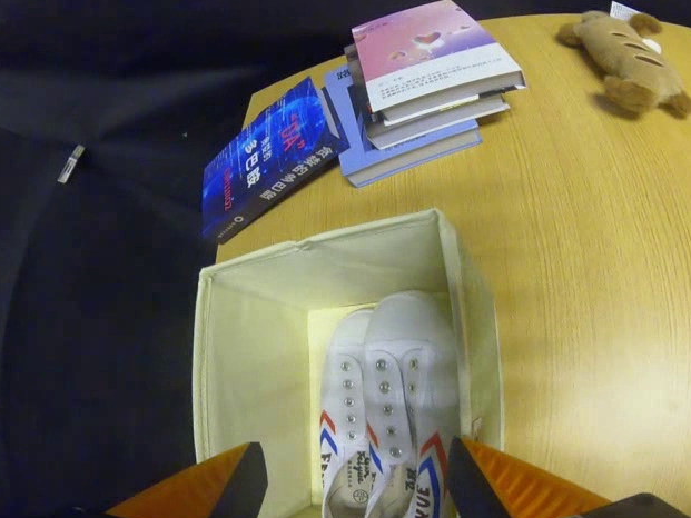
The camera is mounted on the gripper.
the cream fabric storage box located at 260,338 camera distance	328 mm.
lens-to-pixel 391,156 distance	407 mm.
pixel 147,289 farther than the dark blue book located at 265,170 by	326 mm.
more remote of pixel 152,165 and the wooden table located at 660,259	Pixel 152,165.
